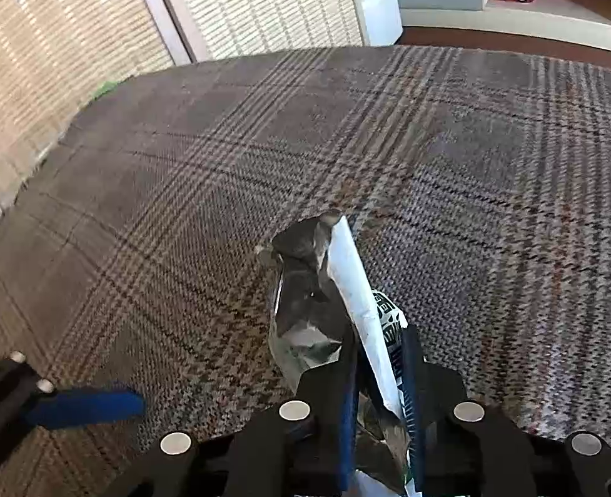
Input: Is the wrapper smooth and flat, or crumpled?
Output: Crumpled
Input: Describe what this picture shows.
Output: A black gripper is at a crumpled silver and white wrapper on a grey and brown plaid fabric surface, with pale woven panels behind.
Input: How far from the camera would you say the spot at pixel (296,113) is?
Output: Roughly 11.0 inches
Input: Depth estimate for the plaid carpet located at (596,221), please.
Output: Roughly 5.8 inches
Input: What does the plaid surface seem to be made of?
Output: It seems to be made of woven fabric.
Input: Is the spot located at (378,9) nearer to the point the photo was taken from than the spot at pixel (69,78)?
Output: No
